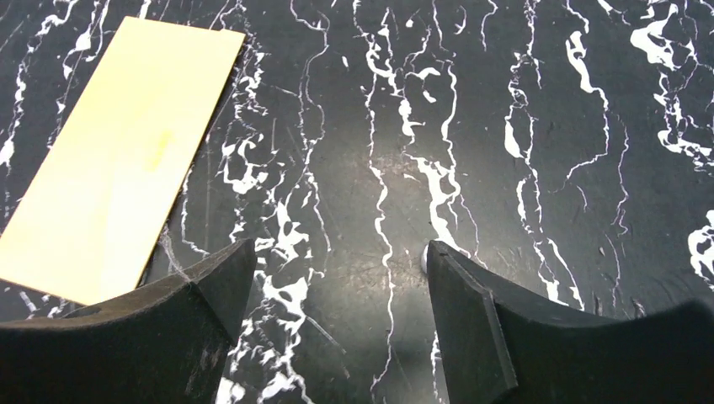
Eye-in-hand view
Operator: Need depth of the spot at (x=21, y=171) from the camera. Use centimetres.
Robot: 26.6 centimetres
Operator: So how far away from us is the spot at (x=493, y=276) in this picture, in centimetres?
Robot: 10.3 centimetres
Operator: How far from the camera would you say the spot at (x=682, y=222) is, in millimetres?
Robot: 219 millimetres
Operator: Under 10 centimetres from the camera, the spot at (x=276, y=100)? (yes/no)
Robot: no
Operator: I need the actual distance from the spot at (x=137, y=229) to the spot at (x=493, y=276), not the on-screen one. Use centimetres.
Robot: 23.1 centimetres
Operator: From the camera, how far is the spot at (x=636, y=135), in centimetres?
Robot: 23.8 centimetres
